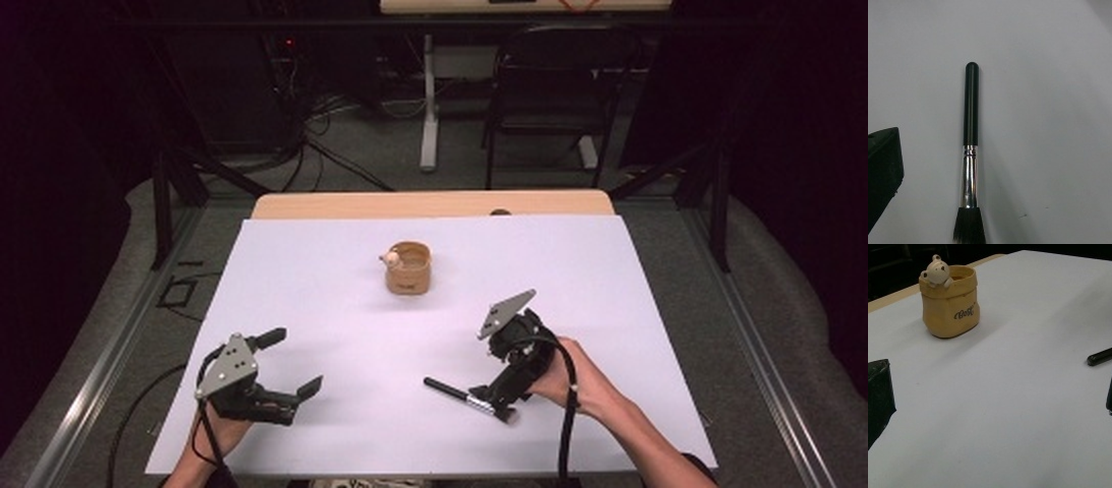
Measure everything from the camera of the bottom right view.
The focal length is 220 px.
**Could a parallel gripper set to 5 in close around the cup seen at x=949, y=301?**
Yes.

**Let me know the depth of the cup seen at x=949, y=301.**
11.0 in.

